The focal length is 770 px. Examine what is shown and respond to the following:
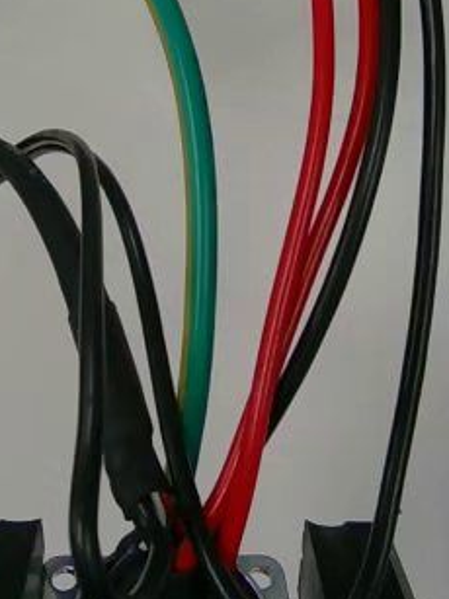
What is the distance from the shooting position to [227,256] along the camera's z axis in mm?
380

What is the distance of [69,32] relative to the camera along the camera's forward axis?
1.469 ft

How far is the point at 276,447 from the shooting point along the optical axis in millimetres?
342

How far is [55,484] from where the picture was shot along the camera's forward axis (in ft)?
1.11

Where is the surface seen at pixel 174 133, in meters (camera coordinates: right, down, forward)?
(-0.027, -0.091, 0.414)

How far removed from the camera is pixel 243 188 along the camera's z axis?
397 mm

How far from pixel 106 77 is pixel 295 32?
115 millimetres

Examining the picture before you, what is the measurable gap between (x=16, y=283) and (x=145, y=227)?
0.230ft

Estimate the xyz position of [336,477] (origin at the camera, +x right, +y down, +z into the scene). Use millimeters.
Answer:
(47, 74, 336)

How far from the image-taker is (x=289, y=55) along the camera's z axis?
16.98 inches

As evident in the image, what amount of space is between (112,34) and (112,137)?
0.257 ft

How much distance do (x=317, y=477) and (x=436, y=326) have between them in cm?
8.9

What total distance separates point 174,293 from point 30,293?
2.81 inches

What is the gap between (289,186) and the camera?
0.40m

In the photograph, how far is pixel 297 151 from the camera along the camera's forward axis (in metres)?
0.40

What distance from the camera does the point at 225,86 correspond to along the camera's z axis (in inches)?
16.72

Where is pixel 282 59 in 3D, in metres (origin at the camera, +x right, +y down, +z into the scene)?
(0.033, -0.139, 0.431)
